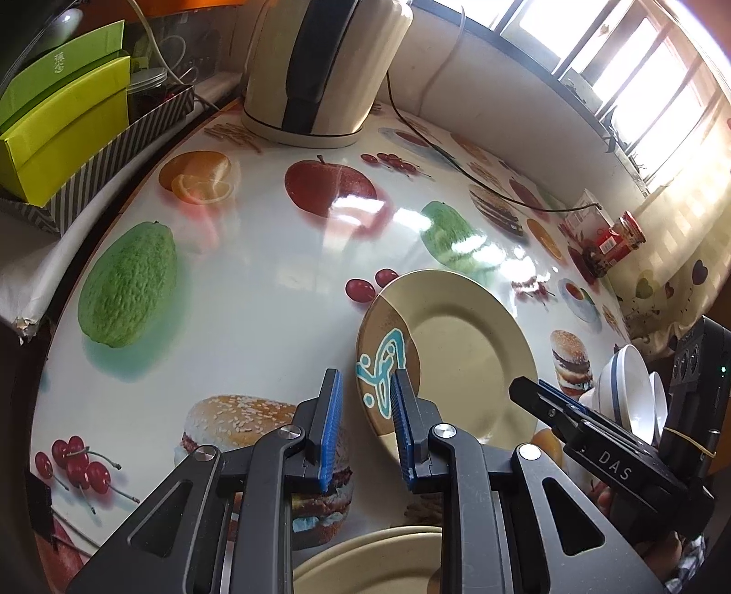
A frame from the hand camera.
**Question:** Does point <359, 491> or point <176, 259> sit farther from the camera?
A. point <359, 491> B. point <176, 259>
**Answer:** B

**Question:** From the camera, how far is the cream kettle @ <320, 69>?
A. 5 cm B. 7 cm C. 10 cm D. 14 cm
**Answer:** D

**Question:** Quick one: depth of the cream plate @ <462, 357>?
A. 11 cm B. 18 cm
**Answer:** B

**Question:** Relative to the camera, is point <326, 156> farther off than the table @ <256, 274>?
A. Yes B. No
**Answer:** A

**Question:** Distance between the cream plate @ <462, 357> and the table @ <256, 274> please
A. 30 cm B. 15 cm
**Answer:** B

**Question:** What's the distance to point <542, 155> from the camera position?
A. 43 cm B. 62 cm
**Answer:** A

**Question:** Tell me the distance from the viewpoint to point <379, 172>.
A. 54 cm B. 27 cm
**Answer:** B

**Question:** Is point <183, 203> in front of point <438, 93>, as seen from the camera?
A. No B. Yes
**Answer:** B

